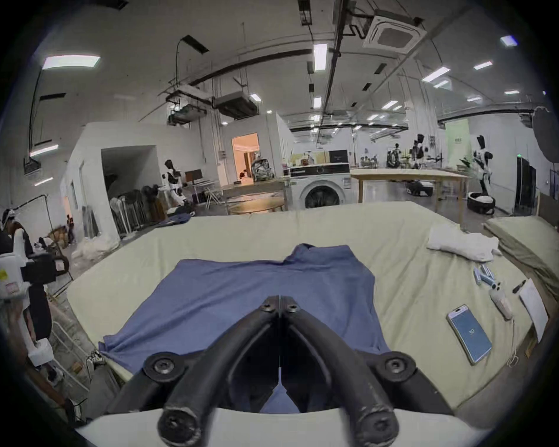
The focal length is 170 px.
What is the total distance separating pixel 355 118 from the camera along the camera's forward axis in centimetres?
667.4

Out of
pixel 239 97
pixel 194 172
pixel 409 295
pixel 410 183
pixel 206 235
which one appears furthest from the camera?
pixel 194 172

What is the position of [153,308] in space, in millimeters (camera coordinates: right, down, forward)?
(-371, 251, 362)

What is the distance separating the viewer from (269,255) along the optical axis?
0.60 meters

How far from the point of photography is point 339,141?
7.16 m

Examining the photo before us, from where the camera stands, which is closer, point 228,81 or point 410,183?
point 410,183

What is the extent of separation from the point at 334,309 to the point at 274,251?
33.5cm

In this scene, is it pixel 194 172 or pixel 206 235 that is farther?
pixel 194 172

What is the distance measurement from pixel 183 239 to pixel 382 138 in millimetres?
8745

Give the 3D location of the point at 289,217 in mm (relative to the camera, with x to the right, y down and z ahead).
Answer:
(59, -35, 1001)

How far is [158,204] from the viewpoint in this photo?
4124 mm

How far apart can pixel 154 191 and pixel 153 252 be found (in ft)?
14.32

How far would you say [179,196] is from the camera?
3.65 metres

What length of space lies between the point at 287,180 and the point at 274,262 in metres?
1.25

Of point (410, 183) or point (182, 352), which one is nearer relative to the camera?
point (182, 352)

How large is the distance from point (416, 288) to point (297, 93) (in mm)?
9011

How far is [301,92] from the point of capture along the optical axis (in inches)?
255.15

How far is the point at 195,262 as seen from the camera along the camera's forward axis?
60.3cm

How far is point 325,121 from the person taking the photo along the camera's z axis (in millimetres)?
7145

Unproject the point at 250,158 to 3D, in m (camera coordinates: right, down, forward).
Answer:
(-1.257, -2.787, 6.803)

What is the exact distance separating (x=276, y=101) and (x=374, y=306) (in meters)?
9.07

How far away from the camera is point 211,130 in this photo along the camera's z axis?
5522mm

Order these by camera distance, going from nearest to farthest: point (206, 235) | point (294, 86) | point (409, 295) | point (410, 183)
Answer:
point (409, 295) → point (206, 235) → point (410, 183) → point (294, 86)
